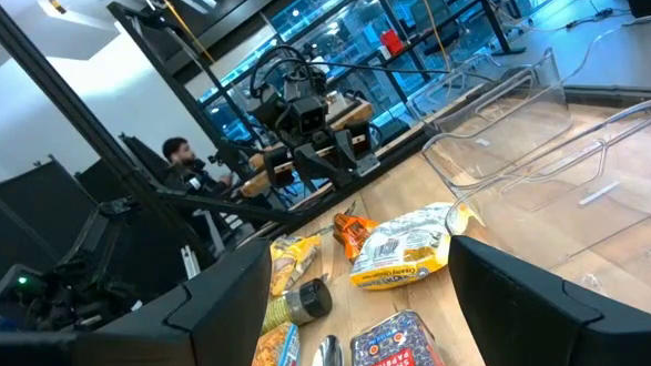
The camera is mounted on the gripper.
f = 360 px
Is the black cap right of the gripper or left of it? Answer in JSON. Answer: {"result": "left"}
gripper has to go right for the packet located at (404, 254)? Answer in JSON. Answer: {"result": true}
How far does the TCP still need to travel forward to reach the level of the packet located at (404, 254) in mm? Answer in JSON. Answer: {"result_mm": 245}
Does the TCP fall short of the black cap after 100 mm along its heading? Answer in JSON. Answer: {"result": true}
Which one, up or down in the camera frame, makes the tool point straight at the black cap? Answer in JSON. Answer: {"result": "down"}
